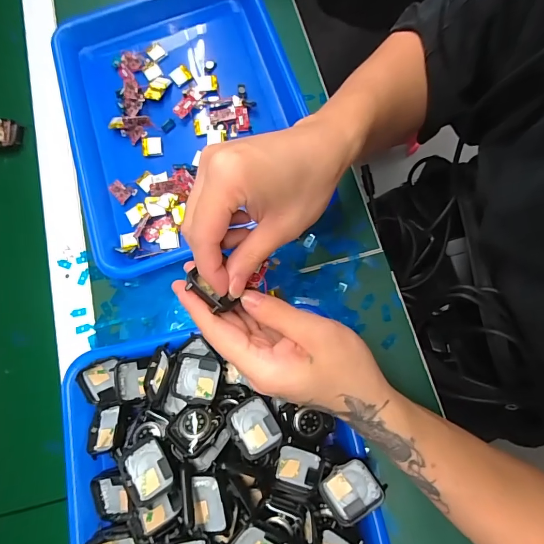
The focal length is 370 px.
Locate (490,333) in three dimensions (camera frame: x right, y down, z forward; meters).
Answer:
(0.208, 0.059, 0.351)

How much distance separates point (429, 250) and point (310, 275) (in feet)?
0.547

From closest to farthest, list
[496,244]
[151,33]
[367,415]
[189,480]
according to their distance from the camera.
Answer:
[367,415] < [189,480] < [496,244] < [151,33]

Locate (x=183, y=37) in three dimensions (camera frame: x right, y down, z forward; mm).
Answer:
(-113, -300, 472)

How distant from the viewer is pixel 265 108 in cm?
41.2

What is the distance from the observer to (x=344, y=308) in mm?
360

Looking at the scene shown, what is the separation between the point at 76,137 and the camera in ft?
1.295

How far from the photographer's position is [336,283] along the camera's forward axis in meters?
0.366

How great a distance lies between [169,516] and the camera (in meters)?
0.276

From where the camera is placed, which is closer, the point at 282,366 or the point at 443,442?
the point at 282,366

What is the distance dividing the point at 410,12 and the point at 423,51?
55 mm

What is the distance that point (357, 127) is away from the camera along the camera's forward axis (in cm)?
25.0

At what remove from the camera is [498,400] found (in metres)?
0.390

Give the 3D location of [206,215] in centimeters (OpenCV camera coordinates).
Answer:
(-3.8, -3.2, 21.0)

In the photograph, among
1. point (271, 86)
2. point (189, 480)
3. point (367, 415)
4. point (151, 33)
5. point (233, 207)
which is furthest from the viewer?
point (151, 33)

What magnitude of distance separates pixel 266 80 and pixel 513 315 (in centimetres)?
34.7

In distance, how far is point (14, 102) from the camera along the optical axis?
116.0cm

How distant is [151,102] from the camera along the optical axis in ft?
1.377

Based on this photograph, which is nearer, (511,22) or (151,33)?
(511,22)

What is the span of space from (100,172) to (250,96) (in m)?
0.185

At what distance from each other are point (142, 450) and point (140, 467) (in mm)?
13

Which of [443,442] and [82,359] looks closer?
[443,442]

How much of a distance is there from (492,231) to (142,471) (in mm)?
352
